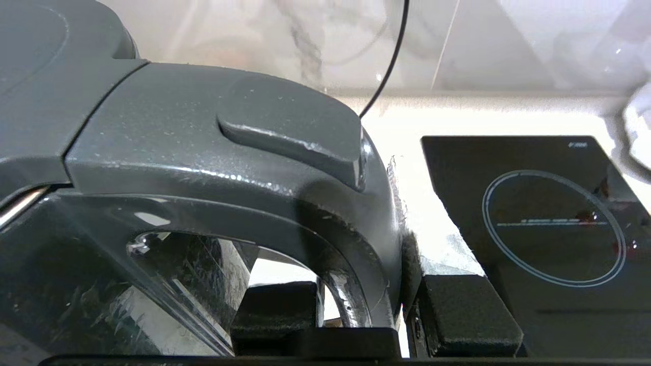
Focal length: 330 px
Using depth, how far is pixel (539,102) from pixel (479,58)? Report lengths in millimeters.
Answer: 165 mm
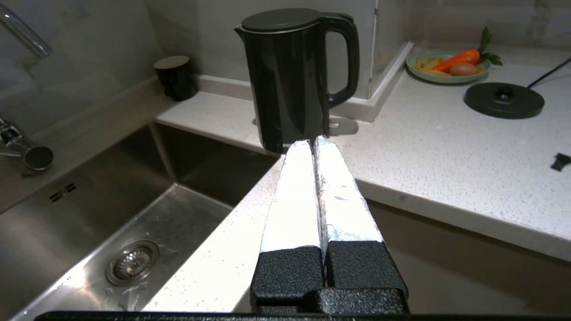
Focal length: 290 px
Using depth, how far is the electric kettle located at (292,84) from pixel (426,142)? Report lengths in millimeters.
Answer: 273 mm
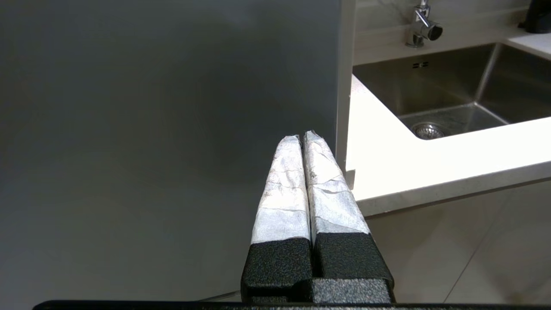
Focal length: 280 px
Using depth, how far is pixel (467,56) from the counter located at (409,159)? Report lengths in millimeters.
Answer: 618 mm
